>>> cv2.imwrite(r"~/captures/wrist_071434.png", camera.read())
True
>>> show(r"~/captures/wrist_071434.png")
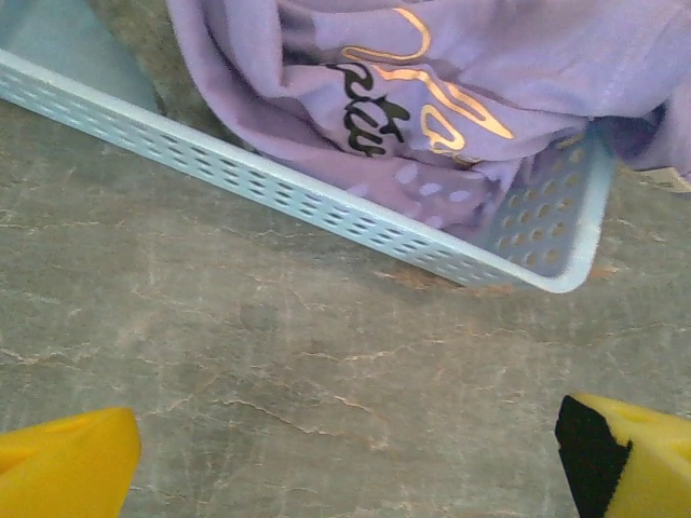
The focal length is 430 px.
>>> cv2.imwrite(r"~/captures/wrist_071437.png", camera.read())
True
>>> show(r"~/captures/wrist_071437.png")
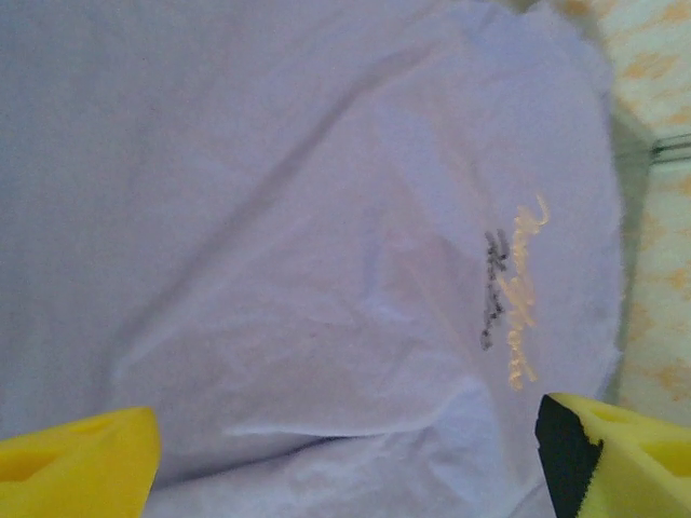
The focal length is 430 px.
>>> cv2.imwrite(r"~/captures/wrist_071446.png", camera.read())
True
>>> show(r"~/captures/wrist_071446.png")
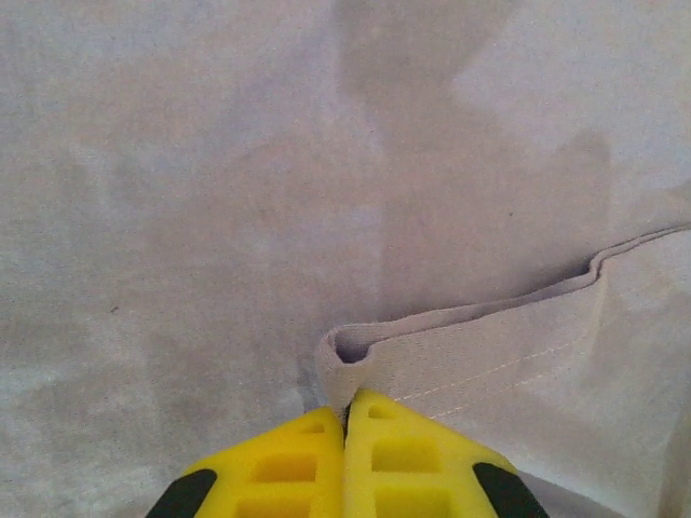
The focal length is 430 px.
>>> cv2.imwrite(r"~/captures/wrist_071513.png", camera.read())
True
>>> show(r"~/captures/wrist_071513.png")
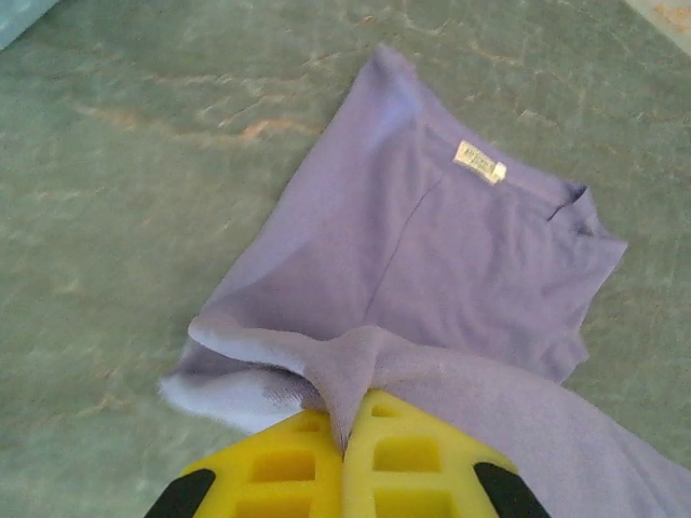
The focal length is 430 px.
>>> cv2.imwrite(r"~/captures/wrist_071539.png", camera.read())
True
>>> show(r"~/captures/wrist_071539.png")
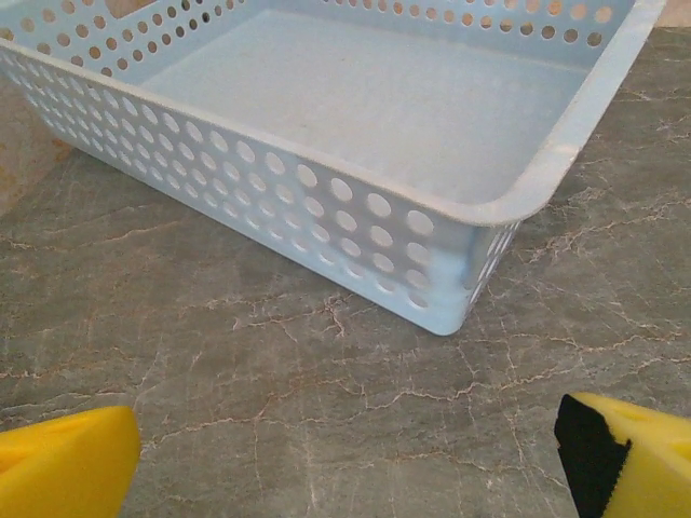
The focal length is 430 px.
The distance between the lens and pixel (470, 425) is 15 cm.
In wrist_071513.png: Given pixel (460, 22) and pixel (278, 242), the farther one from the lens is pixel (460, 22).
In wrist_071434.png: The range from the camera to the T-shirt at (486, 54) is 18 cm.
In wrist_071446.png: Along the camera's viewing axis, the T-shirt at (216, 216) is 11 cm out.
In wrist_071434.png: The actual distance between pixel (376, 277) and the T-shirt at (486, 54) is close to 14 cm.
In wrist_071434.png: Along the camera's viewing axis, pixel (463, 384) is 27 cm out.
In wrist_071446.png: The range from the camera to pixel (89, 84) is 10 cm.
